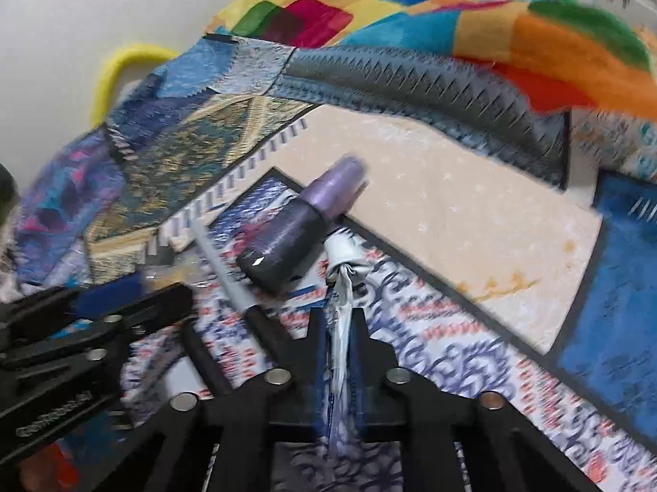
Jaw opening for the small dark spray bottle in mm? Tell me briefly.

The small dark spray bottle is roughly 24 mm across.

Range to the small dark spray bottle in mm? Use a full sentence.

The camera's distance to the small dark spray bottle comes out to 133 mm.

